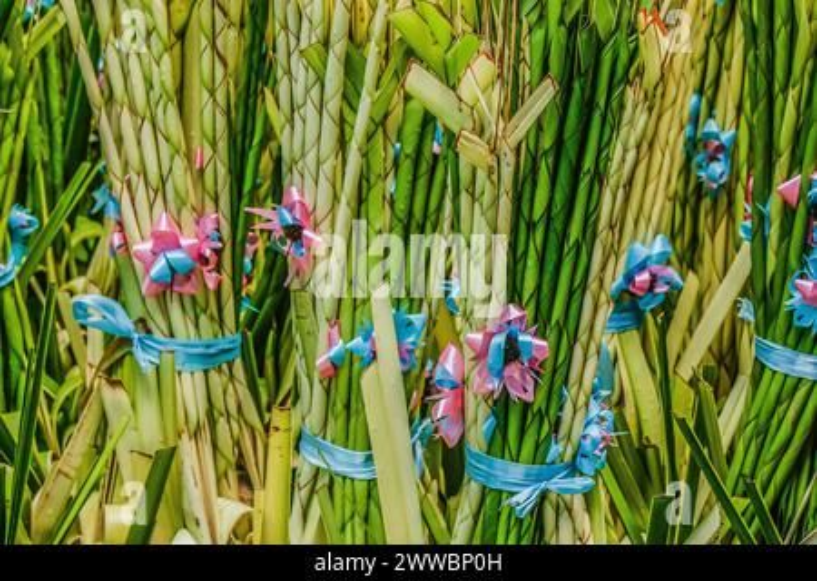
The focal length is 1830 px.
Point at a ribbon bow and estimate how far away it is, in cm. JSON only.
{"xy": [151, 344], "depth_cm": 151.5}
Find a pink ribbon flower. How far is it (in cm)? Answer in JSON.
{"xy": [449, 396], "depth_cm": 152.1}
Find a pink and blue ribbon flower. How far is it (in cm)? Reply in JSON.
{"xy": [598, 420], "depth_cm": 154.1}
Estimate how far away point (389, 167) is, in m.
1.493
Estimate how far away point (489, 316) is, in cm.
149.7
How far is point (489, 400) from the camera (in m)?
1.509
